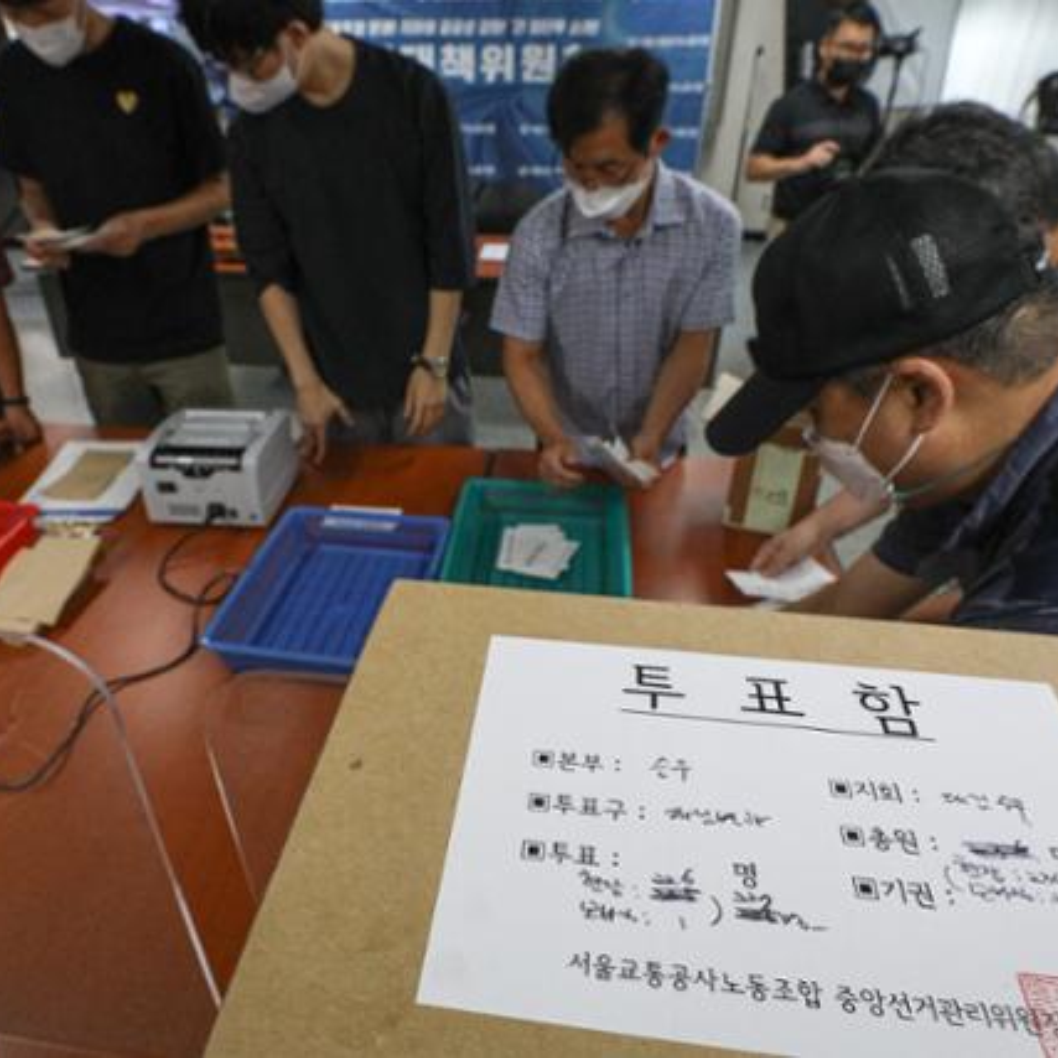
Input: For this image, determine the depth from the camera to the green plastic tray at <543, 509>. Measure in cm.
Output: About 127.9 centimeters
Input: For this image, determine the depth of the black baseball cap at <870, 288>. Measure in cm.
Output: About 68.0 centimeters
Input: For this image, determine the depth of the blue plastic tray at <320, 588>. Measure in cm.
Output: About 115.7 centimeters
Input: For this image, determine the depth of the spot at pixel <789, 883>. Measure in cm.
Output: About 43.7 centimeters
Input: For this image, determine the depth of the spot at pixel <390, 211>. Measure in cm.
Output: About 136.5 centimeters
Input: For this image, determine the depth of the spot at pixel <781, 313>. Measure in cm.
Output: About 73.0 centimeters
